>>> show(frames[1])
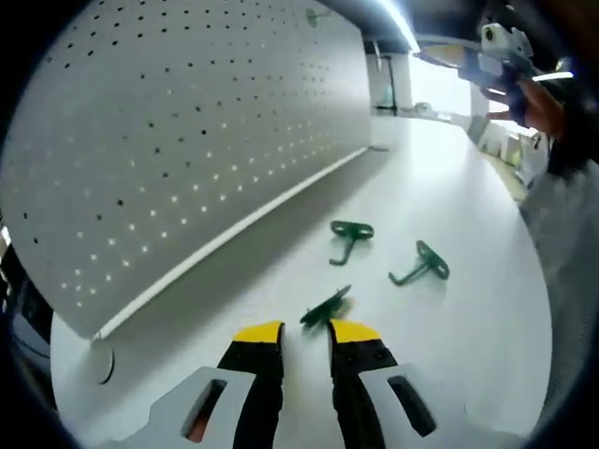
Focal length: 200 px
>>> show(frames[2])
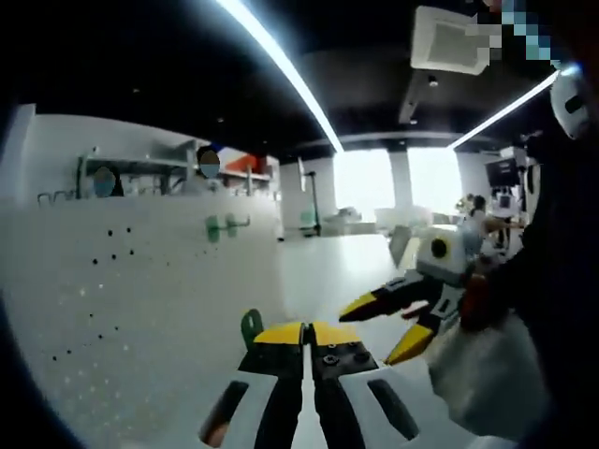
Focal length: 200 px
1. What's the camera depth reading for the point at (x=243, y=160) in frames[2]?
In camera coordinates, the point at (x=243, y=160) in frames[2] has a depth of 4.078 meters.
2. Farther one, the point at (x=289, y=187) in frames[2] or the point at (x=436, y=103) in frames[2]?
Measured from the camera, the farther of the point at (x=289, y=187) in frames[2] and the point at (x=436, y=103) in frames[2] is the point at (x=289, y=187) in frames[2].
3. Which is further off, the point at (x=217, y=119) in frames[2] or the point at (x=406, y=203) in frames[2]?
Out of the point at (x=217, y=119) in frames[2] and the point at (x=406, y=203) in frames[2], the one further from the camera is the point at (x=406, y=203) in frames[2].
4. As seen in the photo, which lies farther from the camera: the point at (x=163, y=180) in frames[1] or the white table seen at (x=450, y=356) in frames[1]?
From the camera's viewpoint, the farther of the point at (x=163, y=180) in frames[1] and the white table seen at (x=450, y=356) in frames[1] is the point at (x=163, y=180) in frames[1].
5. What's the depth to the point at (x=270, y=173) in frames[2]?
The camera sees the point at (x=270, y=173) in frames[2] at a depth of 4.721 meters.
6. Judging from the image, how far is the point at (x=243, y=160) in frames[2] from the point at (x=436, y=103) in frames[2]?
The Euclidean distance from the point at (x=243, y=160) in frames[2] to the point at (x=436, y=103) in frames[2] measures 4.340 meters.
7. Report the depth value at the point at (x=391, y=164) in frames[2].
The point at (x=391, y=164) in frames[2] lies at roughly 4.781 meters from the camera.
